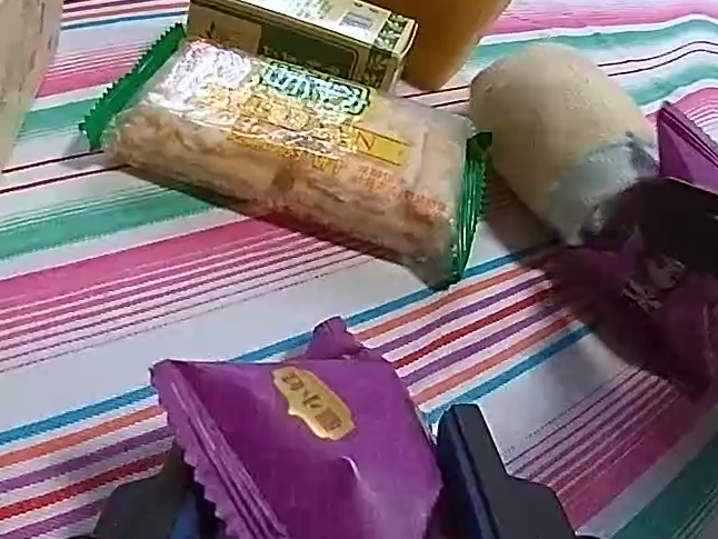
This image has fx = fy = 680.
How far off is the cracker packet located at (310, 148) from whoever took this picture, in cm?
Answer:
17.7
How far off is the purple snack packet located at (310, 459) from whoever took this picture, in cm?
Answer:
9.2
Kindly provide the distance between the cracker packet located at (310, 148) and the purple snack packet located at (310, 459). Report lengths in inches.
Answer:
4.0
